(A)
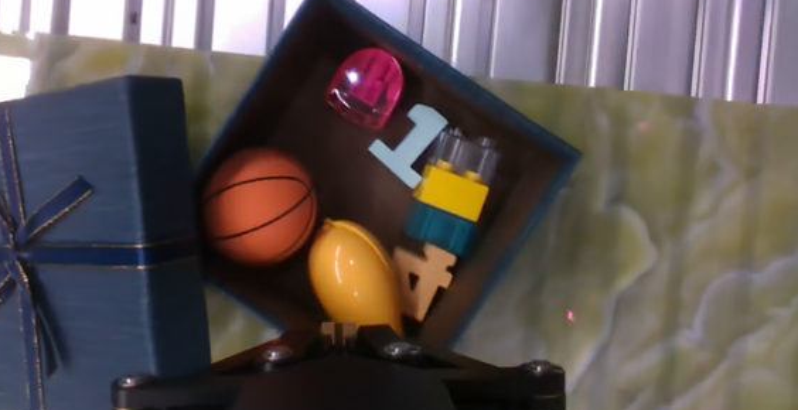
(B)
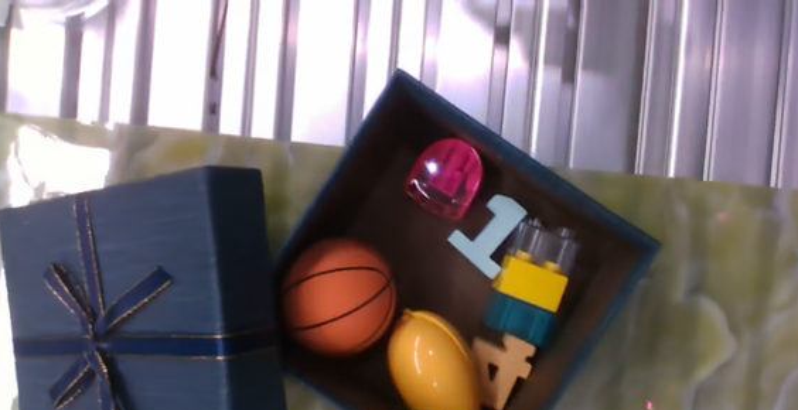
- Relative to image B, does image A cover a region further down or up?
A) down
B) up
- A)
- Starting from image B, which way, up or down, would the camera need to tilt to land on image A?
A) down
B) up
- A)
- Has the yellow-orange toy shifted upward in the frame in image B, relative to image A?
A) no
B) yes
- A)
